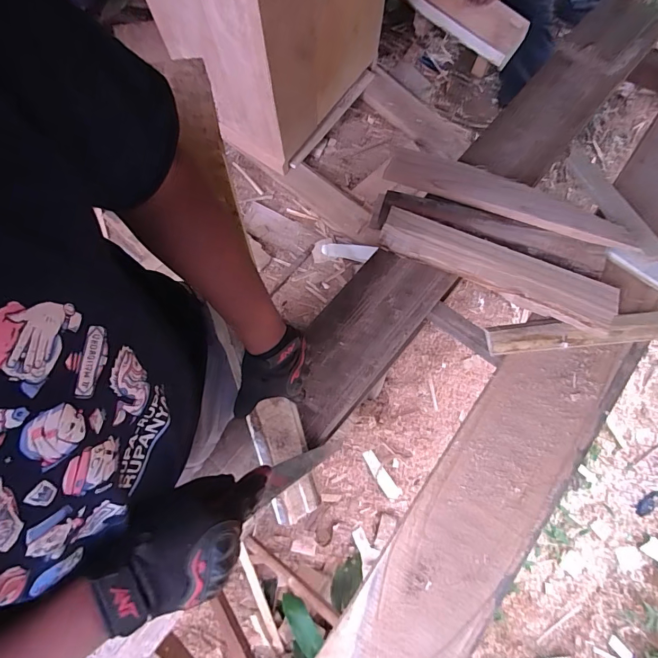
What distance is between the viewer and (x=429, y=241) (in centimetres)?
71.7

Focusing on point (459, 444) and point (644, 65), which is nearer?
point (459, 444)

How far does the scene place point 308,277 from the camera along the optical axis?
57.71 inches

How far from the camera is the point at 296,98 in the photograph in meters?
1.25

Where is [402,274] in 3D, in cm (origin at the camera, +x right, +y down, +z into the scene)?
(13.8, -10.2, 75.5)

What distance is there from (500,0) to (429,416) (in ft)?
4.87

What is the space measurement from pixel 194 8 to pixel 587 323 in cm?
119.4

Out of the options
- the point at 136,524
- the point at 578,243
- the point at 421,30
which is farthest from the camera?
the point at 421,30

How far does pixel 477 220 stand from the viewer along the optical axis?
741 millimetres

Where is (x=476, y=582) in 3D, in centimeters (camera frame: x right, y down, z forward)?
(22.9, 39.4, 62.4)

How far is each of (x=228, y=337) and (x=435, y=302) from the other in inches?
15.72

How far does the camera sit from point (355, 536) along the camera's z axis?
143.7 centimetres

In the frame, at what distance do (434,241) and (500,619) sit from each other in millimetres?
1781

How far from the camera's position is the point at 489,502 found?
2.132 ft

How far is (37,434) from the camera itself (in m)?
0.23

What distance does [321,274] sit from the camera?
4.809ft

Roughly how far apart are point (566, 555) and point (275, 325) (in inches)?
78.39

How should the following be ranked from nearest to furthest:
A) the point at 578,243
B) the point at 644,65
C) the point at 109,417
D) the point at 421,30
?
the point at 109,417
the point at 578,243
the point at 644,65
the point at 421,30

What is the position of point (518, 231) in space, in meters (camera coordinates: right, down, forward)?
(0.344, -0.177, 0.729)

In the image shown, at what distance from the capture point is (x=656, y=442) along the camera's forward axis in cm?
180.2

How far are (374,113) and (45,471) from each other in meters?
1.66

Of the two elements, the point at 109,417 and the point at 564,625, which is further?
the point at 564,625

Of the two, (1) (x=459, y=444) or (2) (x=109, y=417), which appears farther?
(1) (x=459, y=444)
